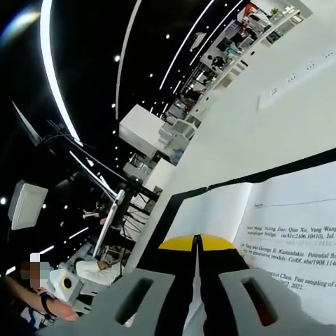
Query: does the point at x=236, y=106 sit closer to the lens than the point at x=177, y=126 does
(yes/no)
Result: yes
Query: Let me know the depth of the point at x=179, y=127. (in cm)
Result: 325.4 centimeters
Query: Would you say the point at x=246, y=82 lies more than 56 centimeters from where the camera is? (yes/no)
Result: no
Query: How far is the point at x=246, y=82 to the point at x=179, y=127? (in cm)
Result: 294.1 centimeters
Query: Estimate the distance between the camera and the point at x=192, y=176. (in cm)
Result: 31.8 centimeters
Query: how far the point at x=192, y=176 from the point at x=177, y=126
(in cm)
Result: 308.8 centimeters
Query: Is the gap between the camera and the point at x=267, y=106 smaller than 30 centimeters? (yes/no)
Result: yes
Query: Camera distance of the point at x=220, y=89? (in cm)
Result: 218.4 centimeters
